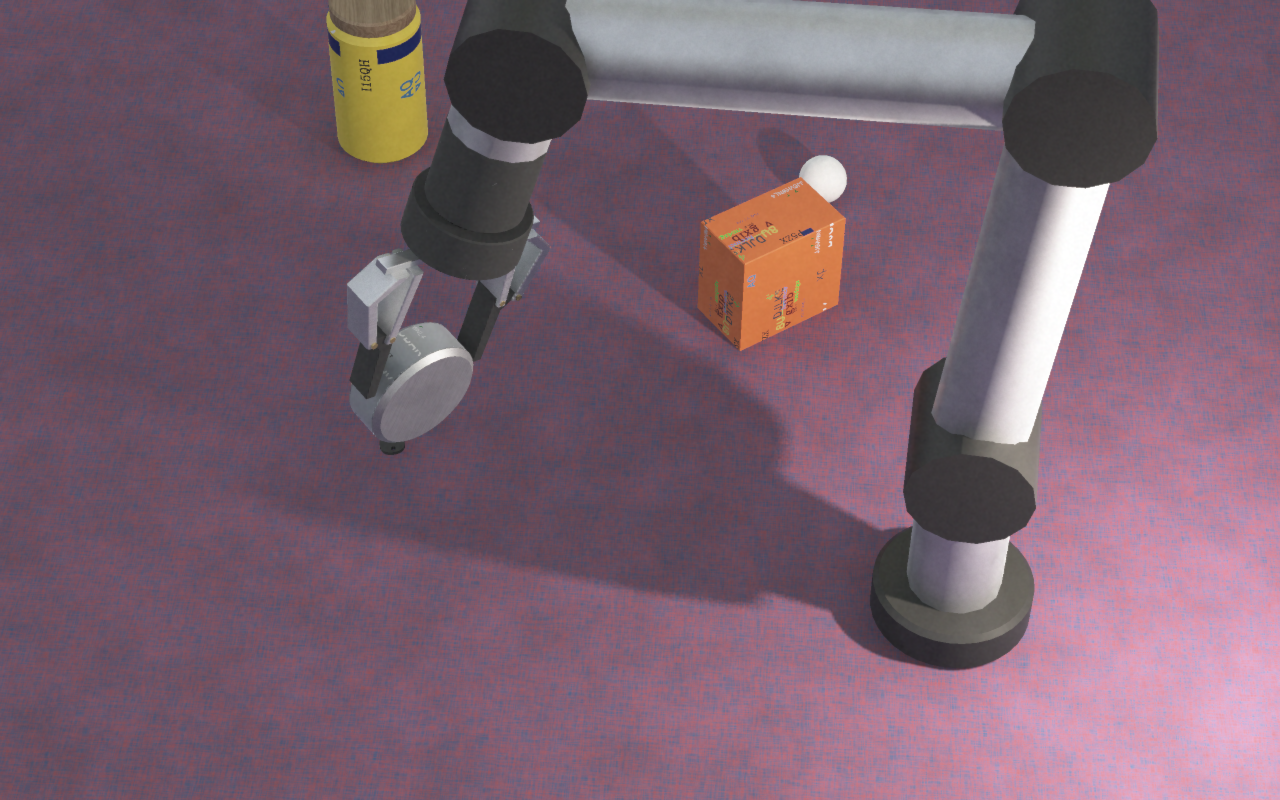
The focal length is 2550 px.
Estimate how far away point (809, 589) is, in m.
1.836
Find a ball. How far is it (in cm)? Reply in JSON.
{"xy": [825, 176], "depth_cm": 209.6}
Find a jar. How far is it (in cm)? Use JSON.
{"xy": [378, 78], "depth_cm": 208.2}
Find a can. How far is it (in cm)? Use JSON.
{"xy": [416, 384], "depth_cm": 170.9}
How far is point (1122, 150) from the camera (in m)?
1.444
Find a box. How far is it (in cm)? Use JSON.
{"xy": [770, 263], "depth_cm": 195.4}
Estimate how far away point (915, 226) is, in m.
2.107
